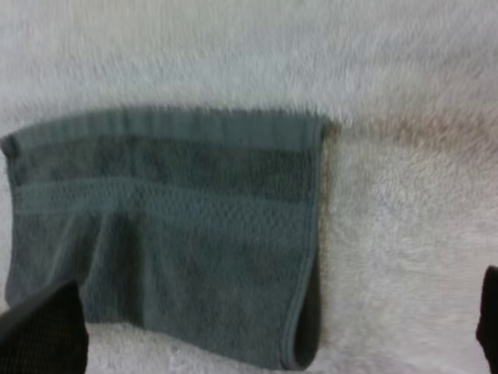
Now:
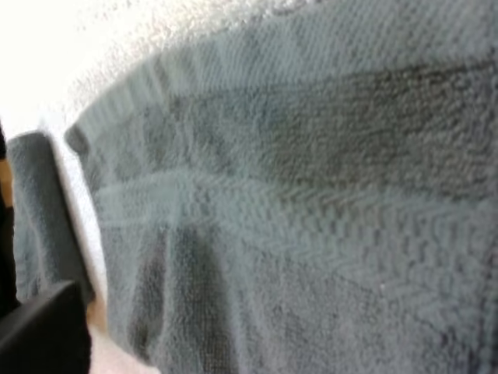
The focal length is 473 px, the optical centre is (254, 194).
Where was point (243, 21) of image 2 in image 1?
[190, 108]
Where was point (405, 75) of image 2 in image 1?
[270, 151]
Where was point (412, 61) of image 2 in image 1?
[274, 147]
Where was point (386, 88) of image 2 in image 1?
[262, 155]
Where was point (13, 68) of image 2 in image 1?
out of view
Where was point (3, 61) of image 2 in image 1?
out of view
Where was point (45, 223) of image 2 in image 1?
out of view
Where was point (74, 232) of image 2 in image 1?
out of view
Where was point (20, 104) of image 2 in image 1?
out of view
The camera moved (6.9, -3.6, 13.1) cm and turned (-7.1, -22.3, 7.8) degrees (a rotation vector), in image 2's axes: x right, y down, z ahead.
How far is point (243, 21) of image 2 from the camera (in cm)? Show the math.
In image 1: (190, 108)
Lens distortion: small
With the camera's turn undone = (190, 108) rotated by (7.1, 22.3, -7.8) degrees = (362, 40)
Parallax in x = 362 - 243 = 119 px
Pixels from centre = 362 - 254 = 108 px
Depth = (focal length * move right - pixels from centre * move ahead) / parallax = (473 * 6.9 - 108 * 13.1) / 119 = (3263.7 - 1414.8) / 119 = 1848.9 / 119 = 15.5 cm
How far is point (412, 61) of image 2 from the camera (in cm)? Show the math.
In image 1: (274, 147)
Lens distortion: small
With the camera's turn undone = (274, 147) rotated by (7.1, 22.3, -7.8) degrees = (462, 62)
Parallax in x = 462 - 412 = 50 px
Pixels from centre = 462 - 254 = 208 px
Depth = (focal length * move right - pixels from centre * move ahead) / parallax = (473 * 6.9 - 208 * 13.1) / 50 = (3263.7 - 2724.8) / 50 = 538.9 / 50 = 10.8 cm
